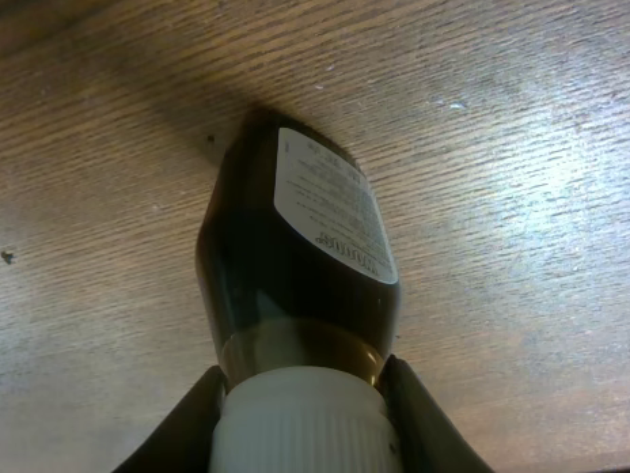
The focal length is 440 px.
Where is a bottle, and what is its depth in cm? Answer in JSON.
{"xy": [298, 275], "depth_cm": 8.9}
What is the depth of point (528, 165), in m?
0.147
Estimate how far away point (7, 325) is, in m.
0.199
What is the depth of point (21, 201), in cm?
16.1
